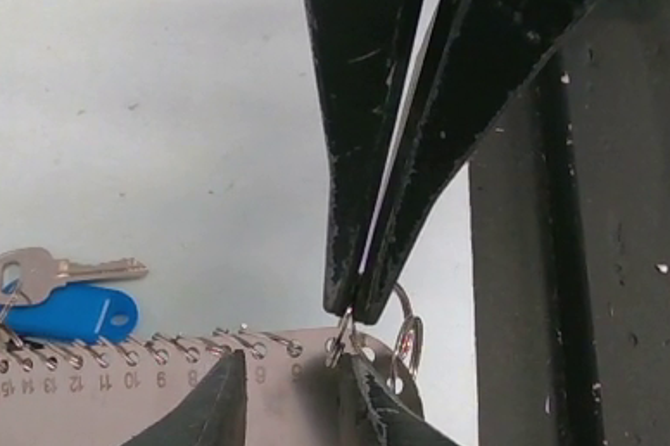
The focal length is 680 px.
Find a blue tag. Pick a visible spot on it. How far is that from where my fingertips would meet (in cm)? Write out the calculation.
Where the fingertips would meet: at (289, 369), depth: about 14.9 cm
Blue tag: at (90, 313), depth: about 23.1 cm
Forward = object depth - fingertip depth = 23.1 - 14.9 = 8.2 cm
Right of the fingertips: about -6.9 cm
Down from the fingertips: about -0.9 cm
Distance = sqrt(forward^2 + right^2 + down^2) = sqrt(8.2^2 + (-6.9)^2 + (-0.9)^2) = 10.8 cm
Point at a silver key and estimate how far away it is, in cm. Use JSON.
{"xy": [40, 273], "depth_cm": 23.8}
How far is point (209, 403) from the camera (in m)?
0.112
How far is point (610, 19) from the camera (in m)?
0.296
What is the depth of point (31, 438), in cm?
19.6
